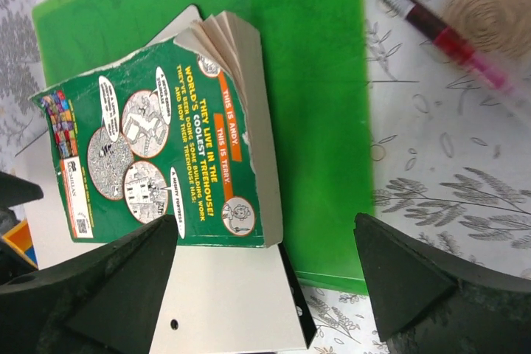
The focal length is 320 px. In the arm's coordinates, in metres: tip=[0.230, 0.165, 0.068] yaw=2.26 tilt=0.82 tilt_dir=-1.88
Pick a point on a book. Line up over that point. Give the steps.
Book: at (163, 149)
Spot straight below the gripper: (315, 192)
Gap right in the picture ≈ -0.091 m
Gap up in the picture ≈ 0.026 m
Picture right, in the arm's axes = (cos(yaw), sin(yaw)) = (cos(2.26), sin(2.26)) = (-0.636, 0.772)
Picture up, in the arm's axes = (-sin(yaw), cos(yaw)) = (-0.772, -0.636)
Move = gap right × picture right + gap up × picture up = -0.091 × (-0.636, 0.772) + 0.026 × (-0.772, -0.636) = (0.038, -0.087) m
Target = tip + move = (0.230, 0.165) + (0.038, -0.087) = (0.268, 0.078) m
Length of the move = √(0.038² + (-0.087)²) = 0.095 m
Lined up to begin with (within 0.02 m)? 0.095 ≥ 0.02, so no
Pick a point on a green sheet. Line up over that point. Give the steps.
Green sheet: at (91, 31)
Spot straight below the gripper: (315, 192)
Gap right in the picture ≈ -0.210 m
Gap up in the picture ≈ 0.120 m
Picture right, in the arm's axes = (cos(yaw), sin(yaw)) = (cos(2.26), sin(2.26)) = (-0.636, 0.772)
Picture up, in the arm's axes = (-sin(yaw), cos(yaw)) = (-0.772, -0.636)
Move = gap right × picture right + gap up × picture up = -0.210 × (-0.636, 0.772) + 0.120 × (-0.772, -0.636) = (0.041, -0.238) m
Target = tip + move = (0.230, 0.165) + (0.041, -0.238) = (0.271, -0.073) m
Length of the move = √(0.041² + (-0.238)²) = 0.242 m
Lined up to begin with (within 0.02 m)? 0.242 ≥ 0.02, so no
